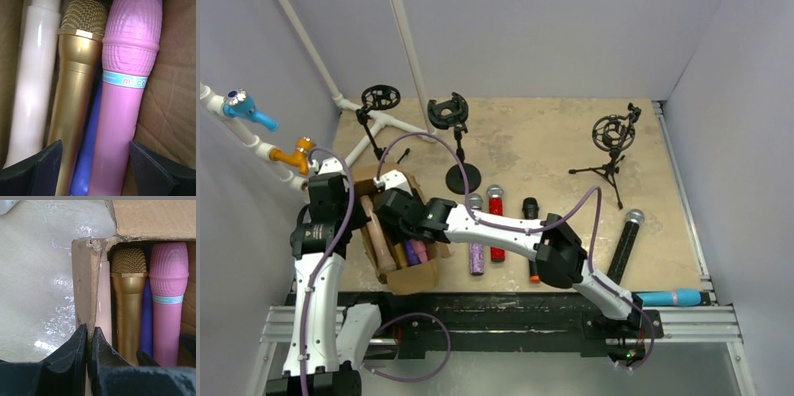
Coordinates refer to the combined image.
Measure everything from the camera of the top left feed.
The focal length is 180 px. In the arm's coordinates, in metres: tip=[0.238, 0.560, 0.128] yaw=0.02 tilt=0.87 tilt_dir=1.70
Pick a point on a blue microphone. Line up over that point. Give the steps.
Blue microphone: at (84, 167)
Spot straight below the gripper: (96, 143)
Gap right in the image ≈ -0.013 m
Gap up in the image ≈ -0.025 m
Image right, in the arm's axes = (cos(yaw), sin(yaw)) = (cos(0.02), sin(0.02)) = (1.000, 0.020)
Image up, in the arm's axes = (-sin(yaw), cos(yaw)) = (-0.020, 1.000)
Move = gap right · image right + gap up · image up = -0.013 · (1.000, 0.020) + (-0.025) · (-0.020, 1.000) = (-0.012, -0.025) m
Goal = tip + move = (0.238, 0.560) + (-0.012, -0.025) = (0.226, 0.535) m
Distance to move = √((-0.012)² + (-0.025)²) = 0.028 m
Lined up before moving (within 0.02 m)? 0.028 ≥ 0.02, so no
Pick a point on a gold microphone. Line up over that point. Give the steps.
Gold microphone: at (71, 81)
Spot straight below the gripper: (96, 143)
Gap right in the image ≈ -0.020 m
Gap up in the image ≈ 0.052 m
Image right, in the arm's axes = (cos(yaw), sin(yaw)) = (cos(0.02), sin(0.02)) = (1.000, 0.020)
Image up, in the arm's axes = (-sin(yaw), cos(yaw)) = (-0.020, 1.000)
Move = gap right · image right + gap up · image up = -0.020 · (1.000, 0.020) + 0.052 · (-0.020, 1.000) = (-0.021, 0.052) m
Goal = tip + move = (0.238, 0.560) + (-0.021, 0.052) = (0.217, 0.612) m
Distance to move = √((-0.021)² + 0.052²) = 0.056 m
Lined up before moving (within 0.02 m)? 0.056 ≥ 0.02, so no
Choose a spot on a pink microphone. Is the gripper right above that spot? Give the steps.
Pink microphone: at (122, 102)
Spot straight below the gripper: (96, 143)
Gap right in the image ≈ 0.023 m
Gap up in the image ≈ 0.034 m
Image right, in the arm's axes = (cos(yaw), sin(yaw)) = (cos(0.02), sin(0.02)) = (1.000, 0.020)
Image up, in the arm's axes = (-sin(yaw), cos(yaw)) = (-0.020, 1.000)
Move = gap right · image right + gap up · image up = 0.023 · (1.000, 0.020) + 0.034 · (-0.020, 1.000) = (0.022, 0.034) m
Goal = tip + move = (0.238, 0.560) + (0.022, 0.034) = (0.260, 0.594) m
Distance to move = √(0.022² + 0.034²) = 0.040 m
Lined up (within 0.02 m)? 0.040 ≥ 0.02, so no
